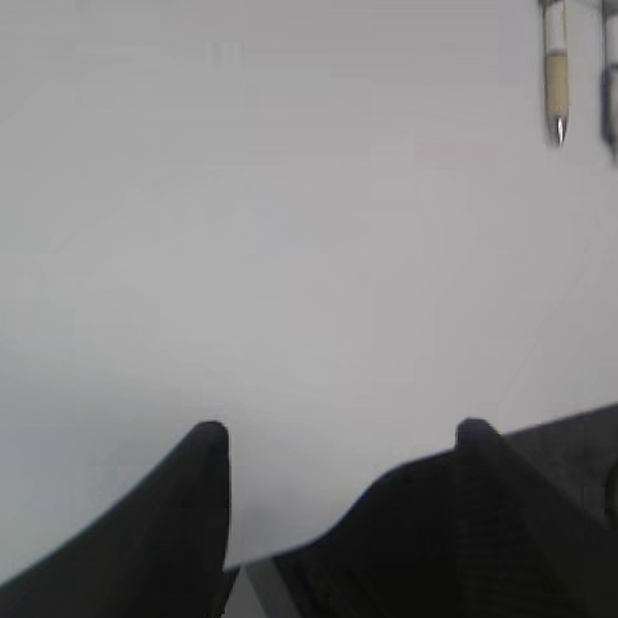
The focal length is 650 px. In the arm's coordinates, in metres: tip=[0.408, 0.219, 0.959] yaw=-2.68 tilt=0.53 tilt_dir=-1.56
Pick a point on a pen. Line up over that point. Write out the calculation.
Pen: at (560, 52)
Going straight down, the gripper lands at: (234, 403)
Offset right in the image ≈ 0.178 m
Offset up in the image ≈ 0.197 m
Image right, in the arm's axes = (cos(yaw), sin(yaw)) = (cos(-2.68), sin(-2.68)) = (-0.895, -0.445)
Image up, in the arm's axes = (-sin(yaw), cos(yaw)) = (0.445, -0.895)
Move = offset right × image right + offset up × image up = 0.178 × (-0.895, -0.445) + 0.197 × (0.445, -0.895) = (-0.072, -0.256) m
Goal = tip + move = (0.408, 0.219) + (-0.072, -0.256) = (0.336, -0.037) m
Distance to move = √((-0.072)² + (-0.256)²) = 0.266 m
Lined up already (within 0.02 m)? 0.266 ≥ 0.02, so no
